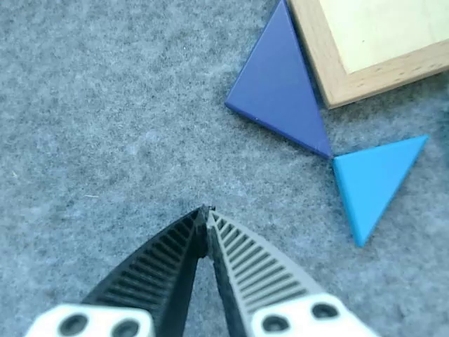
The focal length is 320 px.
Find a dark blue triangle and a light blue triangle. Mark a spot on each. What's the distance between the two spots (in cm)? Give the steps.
Dark blue triangle: at (281, 90), depth ≈ 12.2 cm
Light blue triangle: at (371, 182), depth ≈ 11.4 cm
Offset in the image plane ≈ 4.7 cm
Depth offset = 12.2 - 11.4 = 0.8 cm
Distance = √(offset in the image plane² + depth offset²) = √(4.7² + 0.8²) = 4.8 cm
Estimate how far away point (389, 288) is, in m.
0.118
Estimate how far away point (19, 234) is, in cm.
14.8
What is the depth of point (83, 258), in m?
0.142
